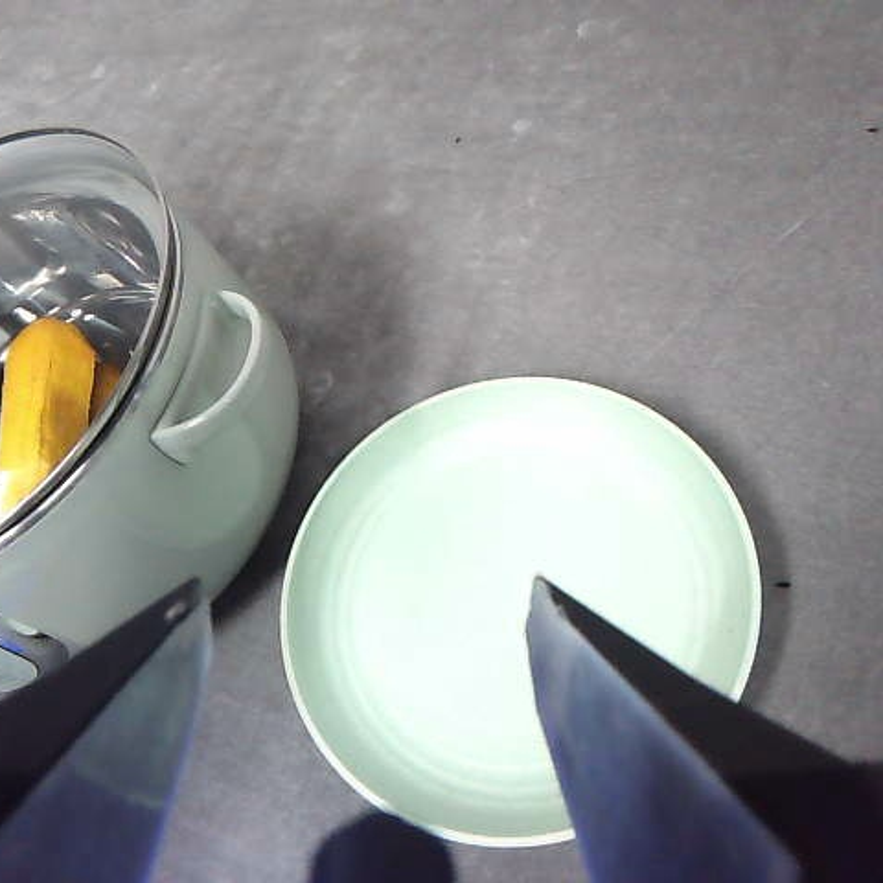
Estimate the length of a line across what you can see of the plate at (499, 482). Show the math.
True size ~ 19.9 cm
Edge pixels: (325, 758), (696, 444)
Size in pixels = sqrt((696 - 325)**2 + (758 - 444)**2) = 486 px
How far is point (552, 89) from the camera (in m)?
0.512
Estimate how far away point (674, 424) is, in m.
0.378
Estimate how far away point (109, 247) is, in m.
0.443
